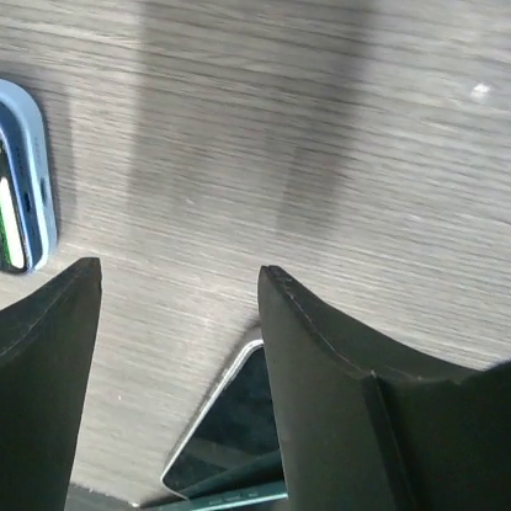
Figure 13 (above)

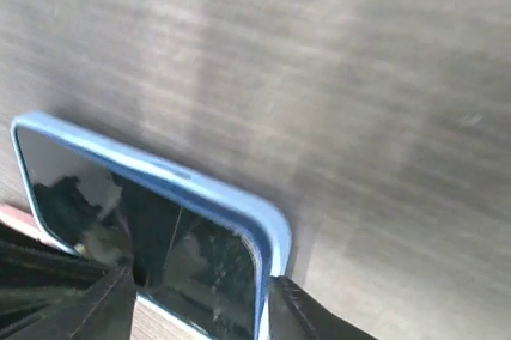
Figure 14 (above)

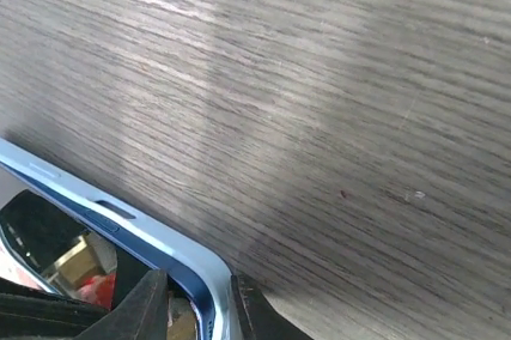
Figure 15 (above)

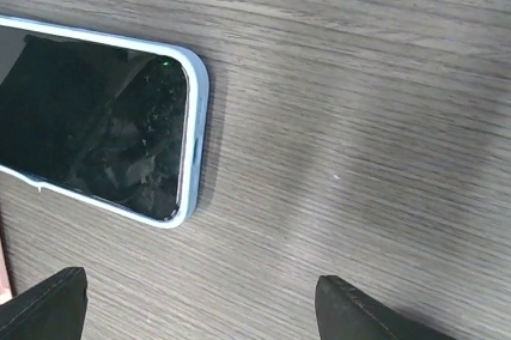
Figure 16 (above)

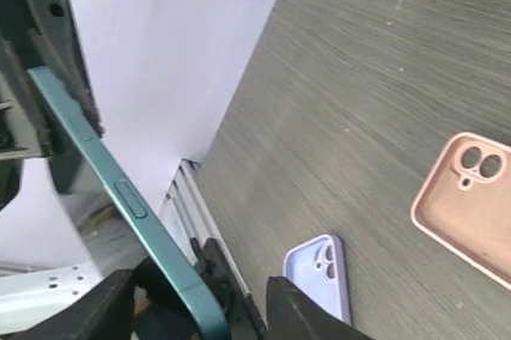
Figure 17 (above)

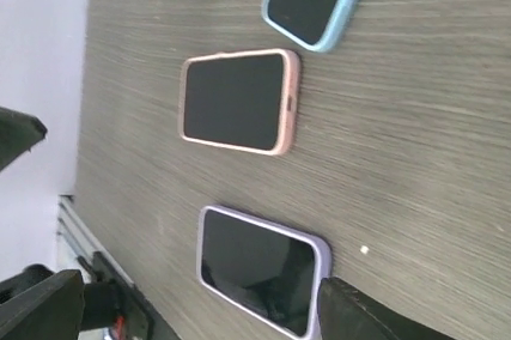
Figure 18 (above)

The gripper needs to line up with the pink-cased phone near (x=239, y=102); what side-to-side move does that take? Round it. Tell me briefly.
About 3 centimetres right, I think.
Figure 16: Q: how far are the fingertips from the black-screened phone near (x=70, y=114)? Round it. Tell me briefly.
Around 11 centimetres, I'd say.
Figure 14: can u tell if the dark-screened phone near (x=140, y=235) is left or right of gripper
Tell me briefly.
Hmm, left.
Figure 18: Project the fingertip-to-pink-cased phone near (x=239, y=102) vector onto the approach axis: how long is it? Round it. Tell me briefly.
Roughly 23 centimetres ahead of the tips.
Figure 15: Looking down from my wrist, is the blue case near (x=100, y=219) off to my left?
Yep
